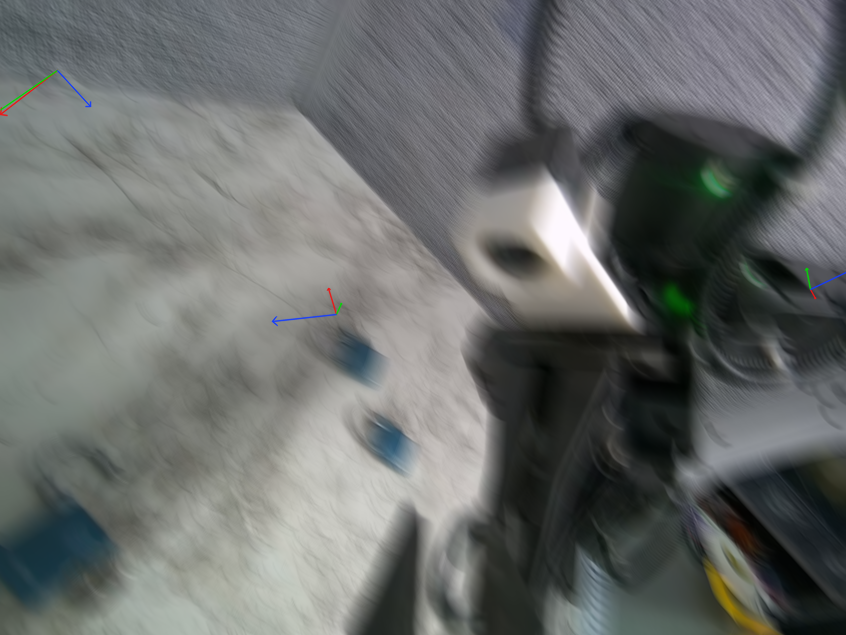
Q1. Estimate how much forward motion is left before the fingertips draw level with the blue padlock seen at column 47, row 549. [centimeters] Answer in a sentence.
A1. That'd be 6.4 cm.

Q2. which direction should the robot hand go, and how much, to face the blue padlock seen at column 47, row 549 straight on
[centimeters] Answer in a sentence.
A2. The offset is 21.8 cm to the left and 10.2 cm down.

